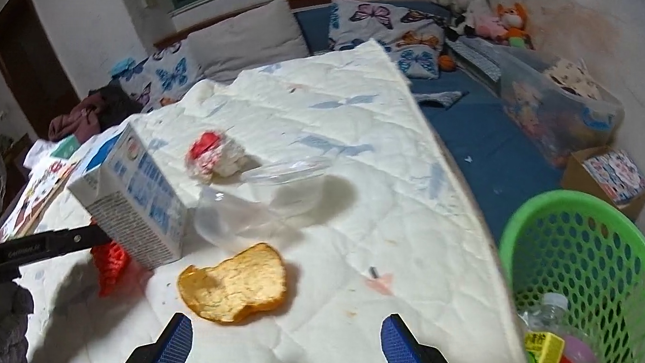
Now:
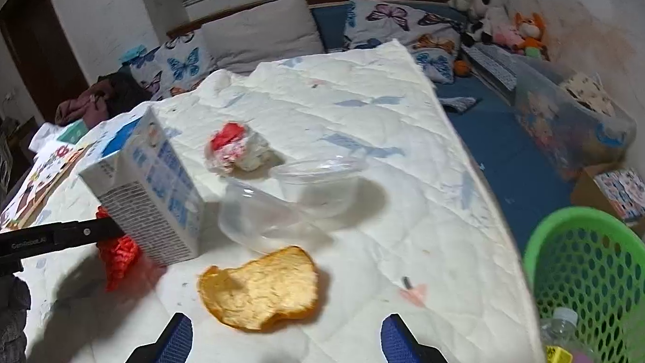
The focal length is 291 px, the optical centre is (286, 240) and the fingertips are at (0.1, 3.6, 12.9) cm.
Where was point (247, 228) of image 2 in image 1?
[225, 230]
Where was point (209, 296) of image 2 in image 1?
[187, 293]
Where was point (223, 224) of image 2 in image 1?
[199, 227]
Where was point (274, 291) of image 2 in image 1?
[248, 286]
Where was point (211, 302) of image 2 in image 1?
[189, 298]
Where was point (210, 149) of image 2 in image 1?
[189, 158]
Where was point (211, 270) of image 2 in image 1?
[189, 269]
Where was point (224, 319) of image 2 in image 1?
[201, 313]
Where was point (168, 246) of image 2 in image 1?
[152, 249]
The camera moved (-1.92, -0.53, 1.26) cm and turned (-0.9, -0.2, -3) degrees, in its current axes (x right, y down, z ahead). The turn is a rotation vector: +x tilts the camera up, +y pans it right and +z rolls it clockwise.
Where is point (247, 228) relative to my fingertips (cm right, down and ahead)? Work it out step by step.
Same point in image 1: (225, 230)
Lens distortion: too large to triangulate
Estimated depth: about 19.1 cm
Right of the camera = (x - centre x) * depth / focal length = (247 - 286) * 19.1 / 291 = -2.6 cm
Down from the camera = (y - centre y) * depth / focal length = (228 - 240) * 19.1 / 291 = -0.8 cm
From the fingertips = (right, down, depth) - fingertips = (-2.6, -0.8, 19.1) - (0.1, 3.6, 12.9) = (-2.7, -4.4, 6.2) cm
Between the fingers? no
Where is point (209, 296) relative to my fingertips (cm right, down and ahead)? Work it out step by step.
Same point in image 1: (187, 293)
Lens distortion: too large to triangulate
Estimated depth: about 16.8 cm
Right of the camera: about -4.6 cm
Down from the camera: about 3.4 cm
From the fingertips = (right, down, depth) - fingertips = (-4.6, 3.4, 16.8) - (0.1, 3.6, 12.9) = (-4.7, -0.2, 3.9) cm
Between the fingers? no
